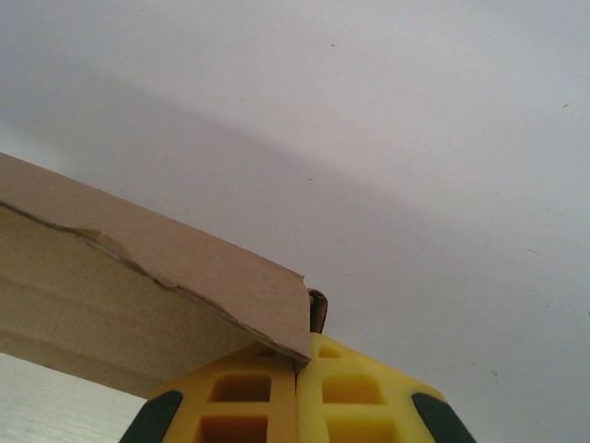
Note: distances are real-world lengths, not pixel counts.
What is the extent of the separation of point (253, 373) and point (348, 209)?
16.0cm

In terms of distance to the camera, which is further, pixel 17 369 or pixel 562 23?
pixel 562 23

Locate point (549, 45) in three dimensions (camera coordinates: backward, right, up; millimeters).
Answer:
(-277, 196, 136)

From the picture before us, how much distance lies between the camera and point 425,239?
22.2cm

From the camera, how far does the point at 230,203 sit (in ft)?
0.70

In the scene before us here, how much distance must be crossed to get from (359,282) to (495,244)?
0.09 m

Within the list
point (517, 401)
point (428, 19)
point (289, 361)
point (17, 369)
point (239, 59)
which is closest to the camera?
point (289, 361)

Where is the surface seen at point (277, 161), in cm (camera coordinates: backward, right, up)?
(-22.4, -1.2, 3.7)

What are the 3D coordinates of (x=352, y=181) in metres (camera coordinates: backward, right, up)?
(-0.227, 0.035, 0.025)

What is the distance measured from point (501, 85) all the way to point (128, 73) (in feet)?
0.85

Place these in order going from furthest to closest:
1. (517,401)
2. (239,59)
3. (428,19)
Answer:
(428,19) → (239,59) → (517,401)

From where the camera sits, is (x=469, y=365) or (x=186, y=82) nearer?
(x=469, y=365)

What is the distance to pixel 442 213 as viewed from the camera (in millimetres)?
228

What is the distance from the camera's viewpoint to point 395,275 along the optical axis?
21.4 centimetres

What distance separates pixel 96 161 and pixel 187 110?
6.2 cm

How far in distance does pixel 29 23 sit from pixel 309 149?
0.651ft

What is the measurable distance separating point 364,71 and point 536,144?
13.1cm

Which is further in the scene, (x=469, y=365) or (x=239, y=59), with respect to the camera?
(x=239, y=59)

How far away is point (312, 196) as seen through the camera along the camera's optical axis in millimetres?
221

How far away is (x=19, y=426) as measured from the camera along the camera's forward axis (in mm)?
172

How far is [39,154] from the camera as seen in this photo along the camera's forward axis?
0.684ft

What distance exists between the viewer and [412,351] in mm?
203

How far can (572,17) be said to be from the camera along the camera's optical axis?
0.942 ft
